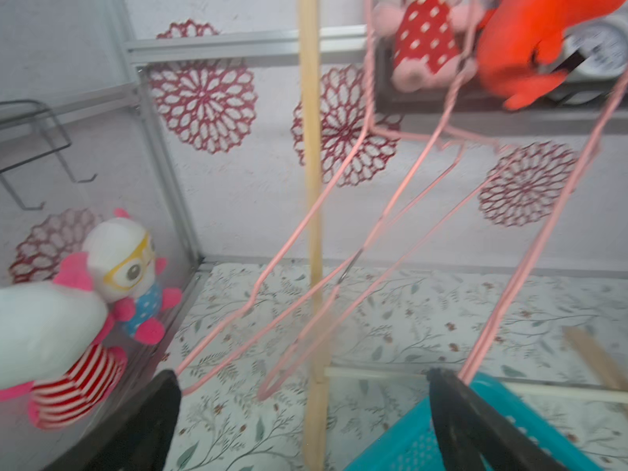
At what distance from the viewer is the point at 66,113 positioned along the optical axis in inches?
13.91

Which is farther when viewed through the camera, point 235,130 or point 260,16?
point 235,130

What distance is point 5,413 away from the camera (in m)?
0.31

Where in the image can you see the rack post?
(314, 245)

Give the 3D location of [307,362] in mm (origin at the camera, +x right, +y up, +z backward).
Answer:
(-11, -193, -426)

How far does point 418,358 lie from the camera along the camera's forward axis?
1.387ft

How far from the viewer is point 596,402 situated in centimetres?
36.2

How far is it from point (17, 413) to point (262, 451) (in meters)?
0.30

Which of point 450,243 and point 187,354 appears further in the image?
point 450,243

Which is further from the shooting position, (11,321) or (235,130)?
(235,130)

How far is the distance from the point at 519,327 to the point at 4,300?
0.69 m

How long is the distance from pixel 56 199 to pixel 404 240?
0.61 m

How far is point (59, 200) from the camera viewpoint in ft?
1.15

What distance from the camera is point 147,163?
510 mm

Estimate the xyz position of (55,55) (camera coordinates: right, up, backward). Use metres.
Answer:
(-0.349, 0.230, -0.349)

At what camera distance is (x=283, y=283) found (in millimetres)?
567

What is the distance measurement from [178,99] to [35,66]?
19.2cm

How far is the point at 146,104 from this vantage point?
476 millimetres
